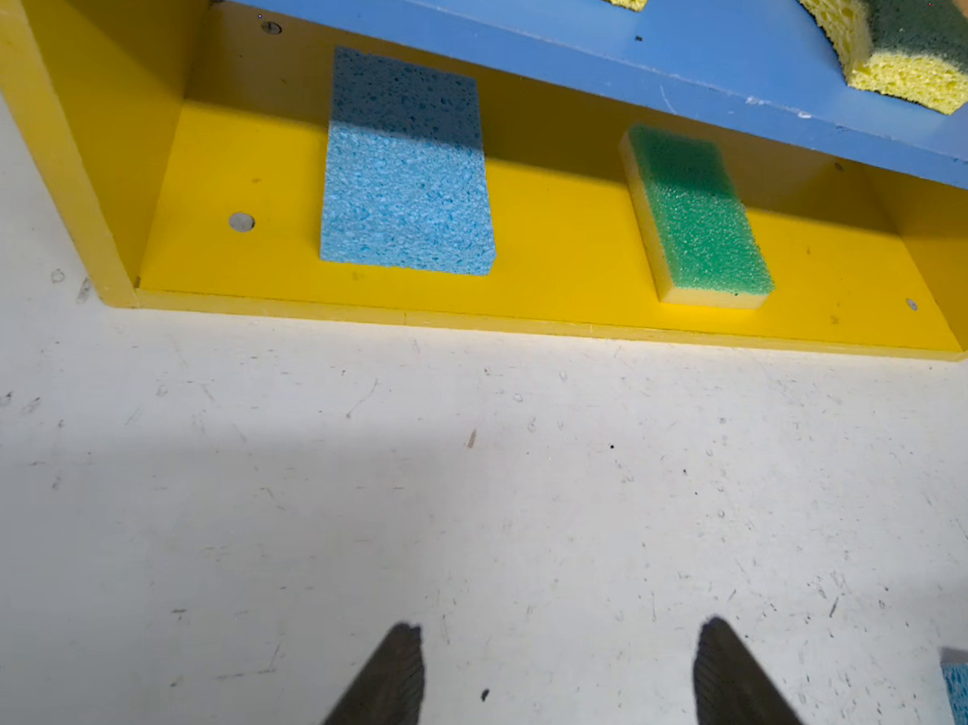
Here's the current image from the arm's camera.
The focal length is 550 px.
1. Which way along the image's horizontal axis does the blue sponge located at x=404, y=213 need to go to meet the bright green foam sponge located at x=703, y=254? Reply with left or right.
Right.
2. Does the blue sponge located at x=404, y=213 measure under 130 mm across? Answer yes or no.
Yes.
